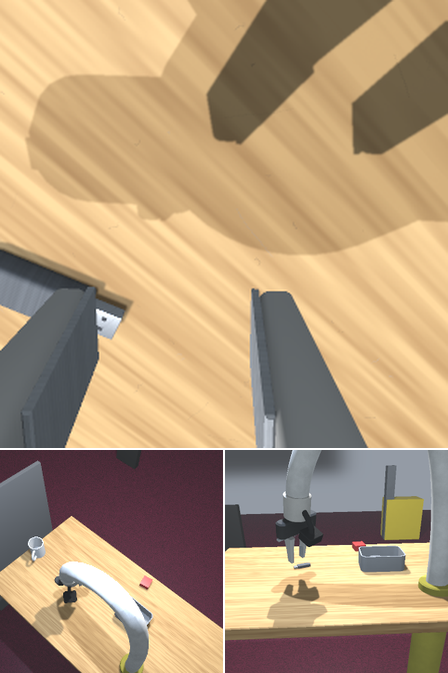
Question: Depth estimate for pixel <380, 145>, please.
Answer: Roughly 14.7 cm.

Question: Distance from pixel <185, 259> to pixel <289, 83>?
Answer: My estimate is 7.1 cm.

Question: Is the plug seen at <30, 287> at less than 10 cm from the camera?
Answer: No

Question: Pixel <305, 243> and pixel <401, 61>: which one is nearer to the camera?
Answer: Pixel <401, 61> is the nearer one.

